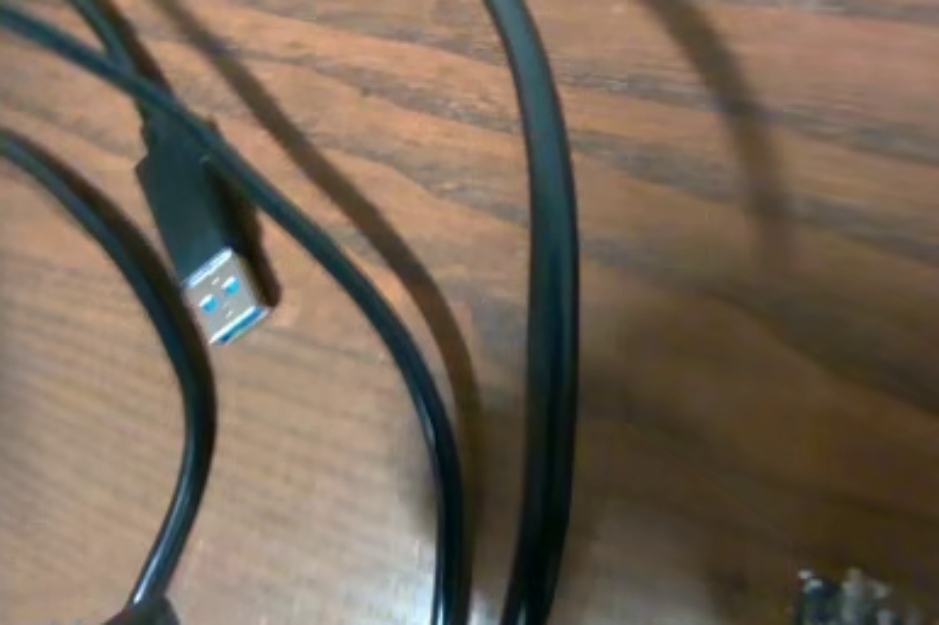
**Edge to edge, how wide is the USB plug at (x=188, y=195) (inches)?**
0.6 inches

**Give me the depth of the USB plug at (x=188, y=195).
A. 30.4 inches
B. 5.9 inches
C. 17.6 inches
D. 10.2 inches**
B

